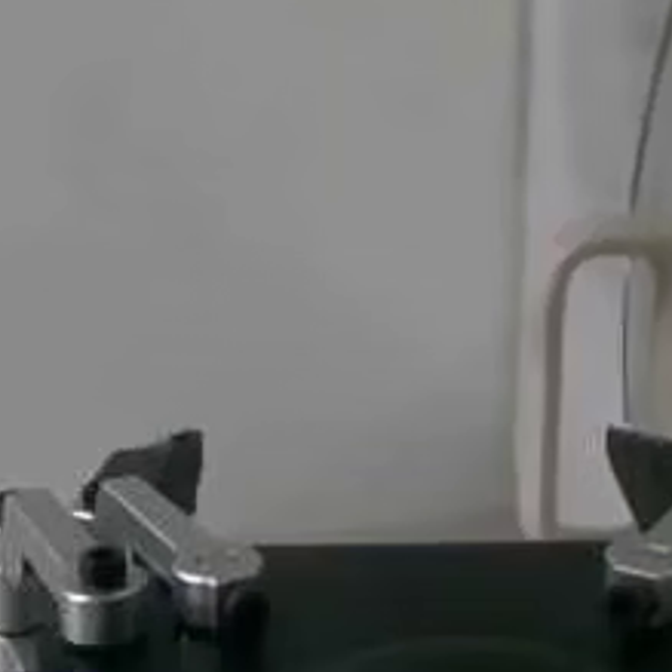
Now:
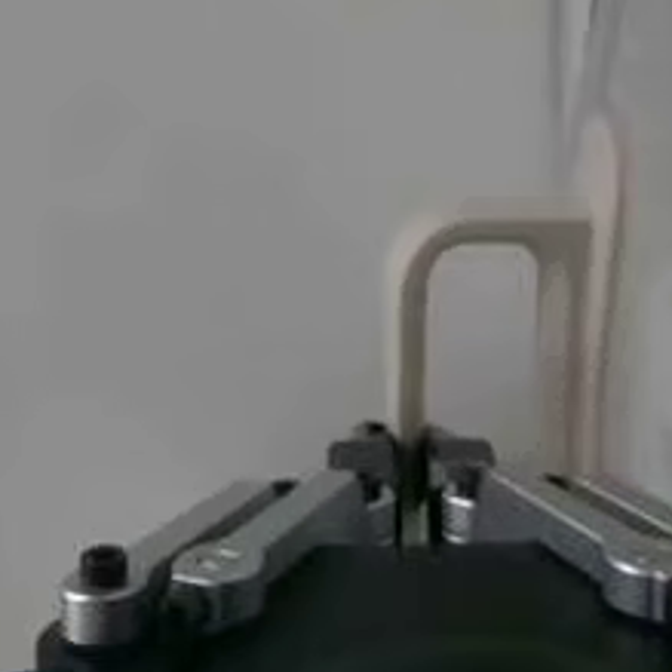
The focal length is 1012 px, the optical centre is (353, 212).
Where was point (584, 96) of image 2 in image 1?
[543, 179]
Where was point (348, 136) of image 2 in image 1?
[319, 201]
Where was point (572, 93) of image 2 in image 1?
[531, 175]
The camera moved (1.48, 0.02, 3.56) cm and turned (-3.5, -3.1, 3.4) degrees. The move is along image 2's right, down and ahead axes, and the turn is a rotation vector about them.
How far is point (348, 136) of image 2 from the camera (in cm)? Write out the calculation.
Same point in image 1: (319, 201)
Lens distortion: small
Corrected for the turn = (319, 201) rotated by (3.5, 3.1, -3.4) degrees = (371, 140)
Disparity in x = 371 - 348 = 23 px
Pixels from centre = 371 - 353 = 18 px
Depth = (focal length · move right - pixels from centre · move ahead) / disparity = (1012 · 1.48 - 18 · 3.56) / 23 = (1497.76 - 64.08) / 23 = 1433.68 / 23 = 62.3 cm
